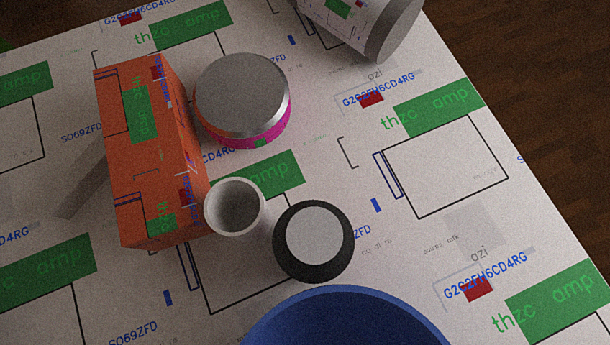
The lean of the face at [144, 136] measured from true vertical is 90 degrees.
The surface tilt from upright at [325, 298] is 22 degrees.
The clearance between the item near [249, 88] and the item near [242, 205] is 45 mm.
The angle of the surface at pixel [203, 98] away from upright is 90 degrees.
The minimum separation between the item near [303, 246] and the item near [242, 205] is 12 mm.
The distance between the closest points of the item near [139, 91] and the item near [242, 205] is 6 mm.
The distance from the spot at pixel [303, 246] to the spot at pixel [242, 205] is 125 mm.
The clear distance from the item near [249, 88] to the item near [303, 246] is 75 mm.
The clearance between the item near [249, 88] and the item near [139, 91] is 9 mm.
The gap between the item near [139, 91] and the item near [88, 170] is 6 mm.
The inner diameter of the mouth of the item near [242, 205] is 35 mm.
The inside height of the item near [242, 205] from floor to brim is 64 mm.
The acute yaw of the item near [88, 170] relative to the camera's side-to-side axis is 55 degrees.
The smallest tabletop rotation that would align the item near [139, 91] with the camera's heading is 17 degrees.
